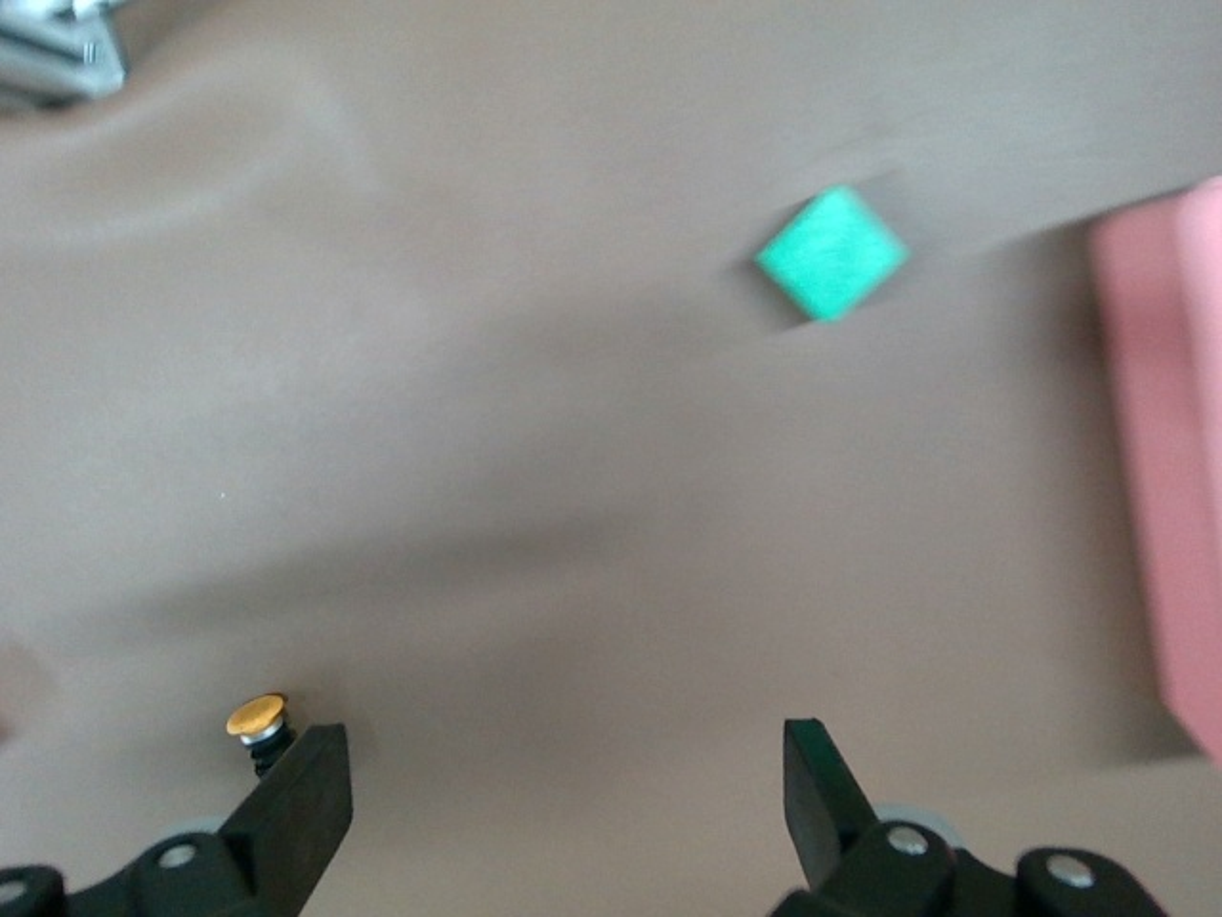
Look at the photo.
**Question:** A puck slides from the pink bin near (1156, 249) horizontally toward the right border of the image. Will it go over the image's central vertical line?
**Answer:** no

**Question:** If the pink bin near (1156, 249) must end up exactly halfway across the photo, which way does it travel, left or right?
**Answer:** left

